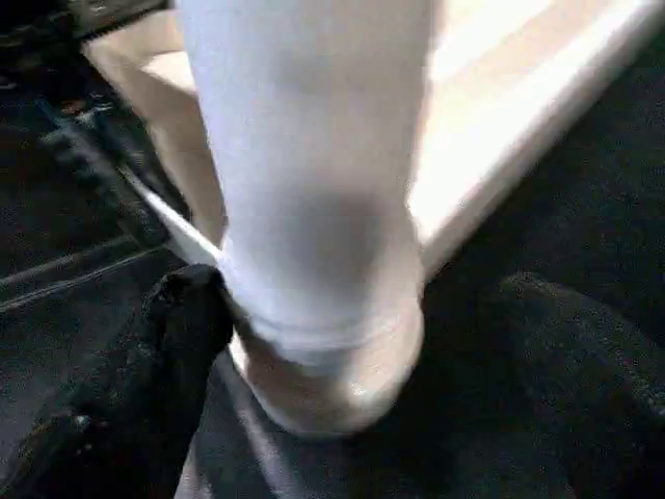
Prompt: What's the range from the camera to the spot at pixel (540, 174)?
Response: 8.3 in

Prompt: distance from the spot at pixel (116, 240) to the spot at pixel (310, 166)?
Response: 5.8 in

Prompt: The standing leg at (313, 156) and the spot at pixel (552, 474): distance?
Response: 4.7 in

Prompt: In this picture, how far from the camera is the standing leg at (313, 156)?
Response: 2.5 in

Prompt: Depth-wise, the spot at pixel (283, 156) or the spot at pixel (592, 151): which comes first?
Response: the spot at pixel (283, 156)

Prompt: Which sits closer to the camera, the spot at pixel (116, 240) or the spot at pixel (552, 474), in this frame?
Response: the spot at pixel (552, 474)

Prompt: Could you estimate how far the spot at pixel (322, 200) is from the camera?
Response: 2.7 in

